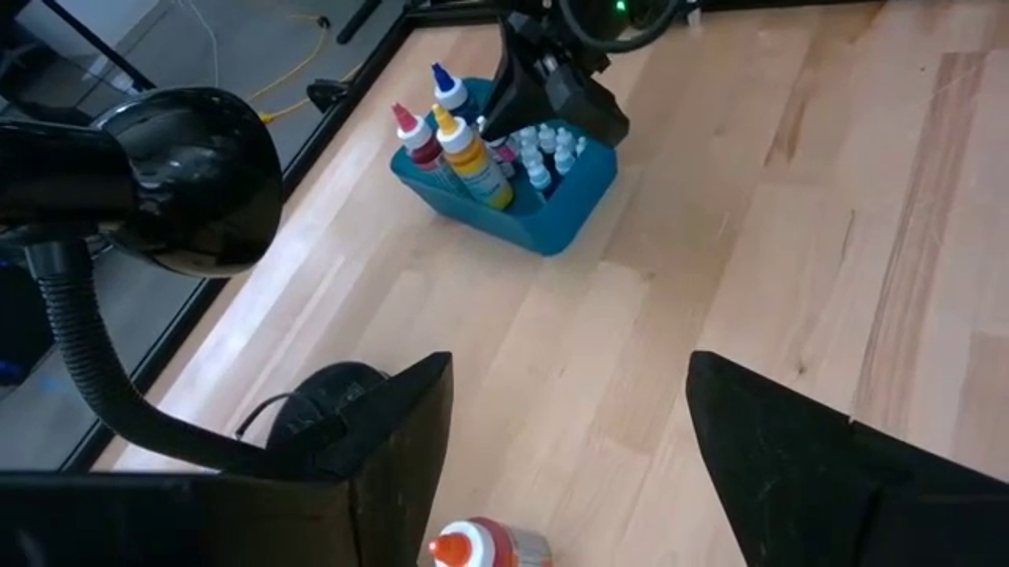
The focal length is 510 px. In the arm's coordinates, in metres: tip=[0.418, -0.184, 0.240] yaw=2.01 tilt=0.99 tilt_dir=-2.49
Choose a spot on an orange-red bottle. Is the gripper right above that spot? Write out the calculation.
Orange-red bottle: at (481, 545)
Where the gripper would land: (657, 547)
Offset right in the image ≈ -0.077 m
Offset up in the image ≈ -0.008 m
Image right, in the arm's axes = (cos(yaw), sin(yaw)) = (cos(2.01), sin(2.01)) = (-0.425, 0.905)
Image up, in the arm's axes = (-sin(yaw), cos(yaw)) = (-0.905, -0.425)
Move = offset right × image right + offset up × image up = -0.077 × (-0.425, 0.905) + (-0.008) × (-0.905, -0.425) = (0.040, -0.066) m
New position = tip + move = (0.418, -0.184) + (0.040, -0.066) = (0.458, -0.250) m
Length of the move = √(0.040² + (-0.066)²) = 0.077 m
Lined up (within 0.02 m)? 0.077 ≥ 0.02, so no
